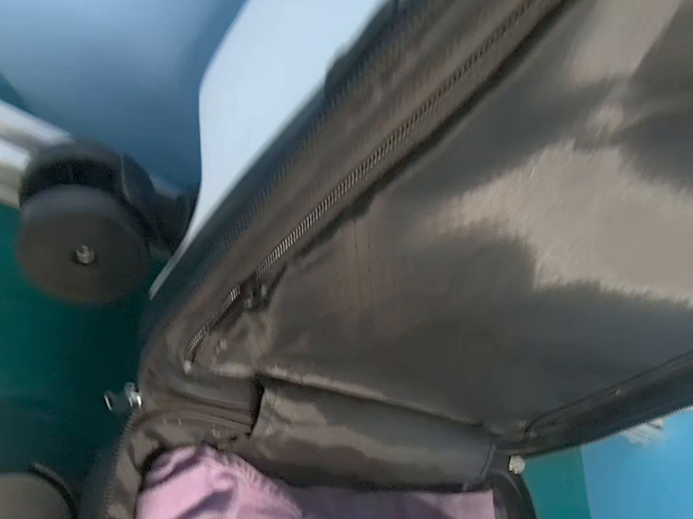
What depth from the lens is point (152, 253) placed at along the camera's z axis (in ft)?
0.763

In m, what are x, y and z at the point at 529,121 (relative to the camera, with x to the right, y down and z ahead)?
(0.058, -0.040, 0.185)

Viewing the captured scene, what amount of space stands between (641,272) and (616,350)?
8.3 cm

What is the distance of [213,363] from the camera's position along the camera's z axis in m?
0.232

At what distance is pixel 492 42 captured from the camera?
0.154 m

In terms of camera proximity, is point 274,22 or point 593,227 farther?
point 593,227

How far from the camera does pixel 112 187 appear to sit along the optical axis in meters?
0.223

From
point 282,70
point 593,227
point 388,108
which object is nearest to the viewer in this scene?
point 388,108

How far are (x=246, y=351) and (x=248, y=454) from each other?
7.9 centimetres

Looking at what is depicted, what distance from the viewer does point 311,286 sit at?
0.214m

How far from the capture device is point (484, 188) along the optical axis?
203 millimetres

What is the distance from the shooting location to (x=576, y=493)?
691mm

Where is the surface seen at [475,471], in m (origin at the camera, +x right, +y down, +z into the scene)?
(0.096, 0.151, 0.384)

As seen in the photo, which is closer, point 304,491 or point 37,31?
point 37,31

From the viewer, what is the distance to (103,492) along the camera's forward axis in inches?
7.42

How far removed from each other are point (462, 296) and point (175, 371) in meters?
0.138

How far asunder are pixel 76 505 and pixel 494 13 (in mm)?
252

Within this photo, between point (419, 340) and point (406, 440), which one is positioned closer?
point (419, 340)

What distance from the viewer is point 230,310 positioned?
0.207 meters

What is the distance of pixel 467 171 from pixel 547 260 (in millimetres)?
80

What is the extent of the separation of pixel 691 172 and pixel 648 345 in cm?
14.5

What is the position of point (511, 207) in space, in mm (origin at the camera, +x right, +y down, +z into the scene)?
(63, -17, 215)

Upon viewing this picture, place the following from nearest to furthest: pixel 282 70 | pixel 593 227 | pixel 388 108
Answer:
pixel 388 108 < pixel 282 70 < pixel 593 227
